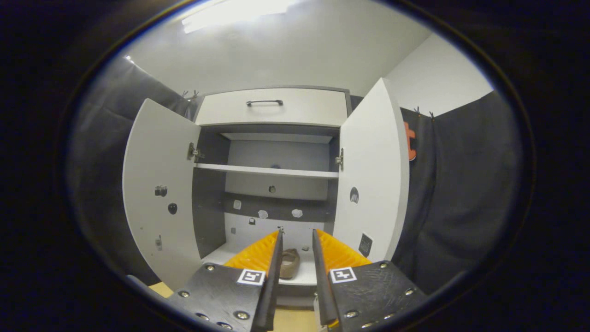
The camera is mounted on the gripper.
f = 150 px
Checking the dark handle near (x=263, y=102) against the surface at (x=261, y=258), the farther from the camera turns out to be the dark handle near (x=263, y=102).
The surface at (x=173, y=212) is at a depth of 29.3 cm.
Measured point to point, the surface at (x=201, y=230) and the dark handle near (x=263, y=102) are 56.8 cm apart.
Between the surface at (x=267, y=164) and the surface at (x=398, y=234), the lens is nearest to the surface at (x=398, y=234).
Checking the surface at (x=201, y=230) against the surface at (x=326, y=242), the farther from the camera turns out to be the surface at (x=201, y=230).
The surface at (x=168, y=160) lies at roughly 28.5 cm from the camera.
